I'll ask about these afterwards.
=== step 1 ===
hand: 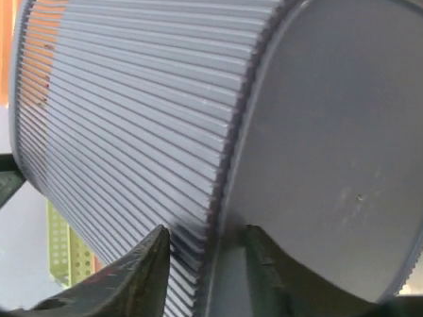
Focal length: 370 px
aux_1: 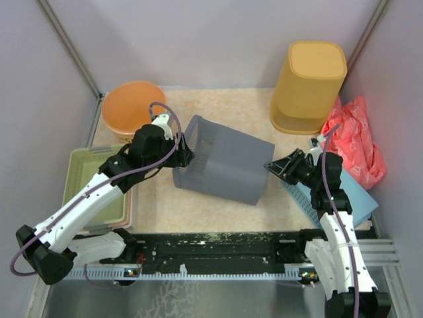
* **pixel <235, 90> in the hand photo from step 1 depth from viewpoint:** 0.13 m
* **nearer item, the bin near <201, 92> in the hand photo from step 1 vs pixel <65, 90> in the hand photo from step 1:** The bin near <201, 92> in the hand photo from step 1
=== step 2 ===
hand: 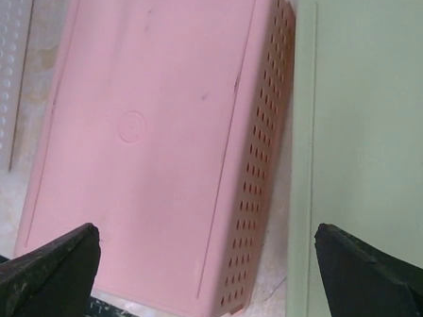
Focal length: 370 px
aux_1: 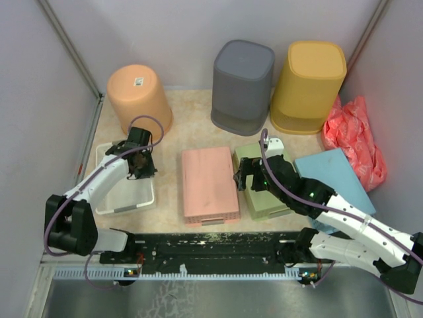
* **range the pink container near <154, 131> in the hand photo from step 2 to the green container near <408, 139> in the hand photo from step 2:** 0.18 m
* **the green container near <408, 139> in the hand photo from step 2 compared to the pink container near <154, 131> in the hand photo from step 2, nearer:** The green container
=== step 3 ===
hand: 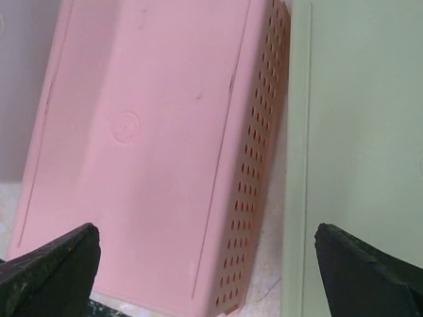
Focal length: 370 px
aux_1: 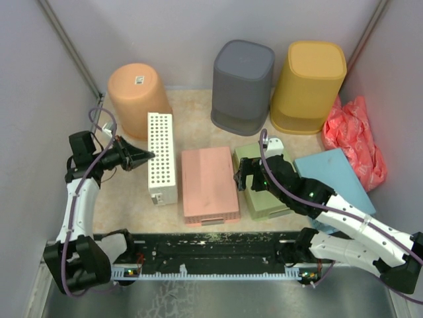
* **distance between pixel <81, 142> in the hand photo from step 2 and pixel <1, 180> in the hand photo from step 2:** 0.20 m
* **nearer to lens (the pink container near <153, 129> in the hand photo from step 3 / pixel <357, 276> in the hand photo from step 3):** Pixel <357, 276> in the hand photo from step 3
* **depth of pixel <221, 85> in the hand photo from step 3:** 0.28 m
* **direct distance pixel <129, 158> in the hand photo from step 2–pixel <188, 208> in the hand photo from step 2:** 0.07 m
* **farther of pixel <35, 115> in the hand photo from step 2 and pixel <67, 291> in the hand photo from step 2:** Pixel <35, 115> in the hand photo from step 2
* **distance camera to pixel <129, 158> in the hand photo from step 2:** 0.30 m
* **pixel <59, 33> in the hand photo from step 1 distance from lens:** 0.26 m
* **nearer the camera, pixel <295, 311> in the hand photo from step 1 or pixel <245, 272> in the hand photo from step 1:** Pixel <295, 311> in the hand photo from step 1
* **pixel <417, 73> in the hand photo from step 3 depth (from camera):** 0.24 m
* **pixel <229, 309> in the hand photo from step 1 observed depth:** 0.15 m
